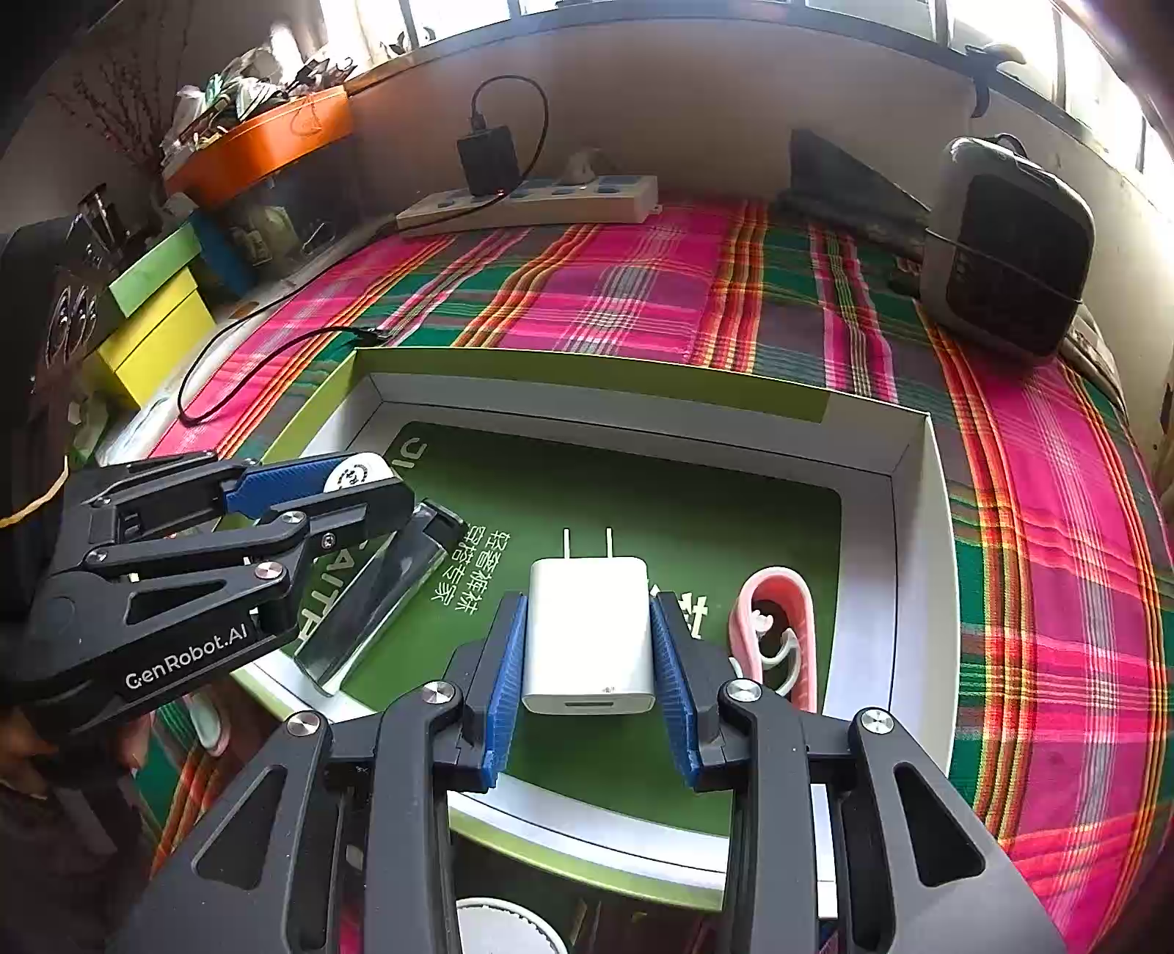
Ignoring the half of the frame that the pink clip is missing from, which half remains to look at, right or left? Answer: right
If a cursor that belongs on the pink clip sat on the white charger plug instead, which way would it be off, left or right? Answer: left
